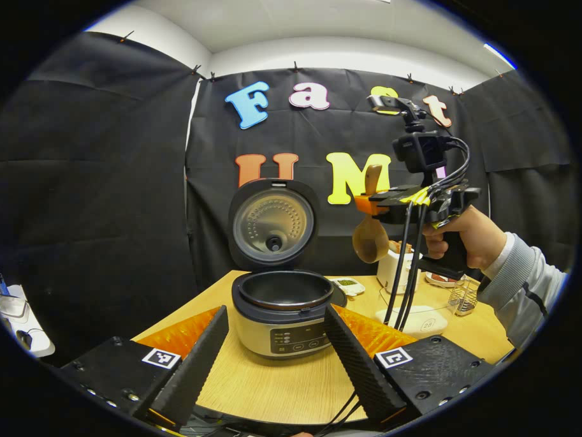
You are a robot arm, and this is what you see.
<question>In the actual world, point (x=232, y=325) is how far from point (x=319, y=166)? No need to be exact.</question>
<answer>81cm.</answer>
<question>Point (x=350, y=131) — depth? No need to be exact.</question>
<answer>91cm.</answer>
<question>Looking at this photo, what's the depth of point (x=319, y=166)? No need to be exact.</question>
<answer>92cm.</answer>
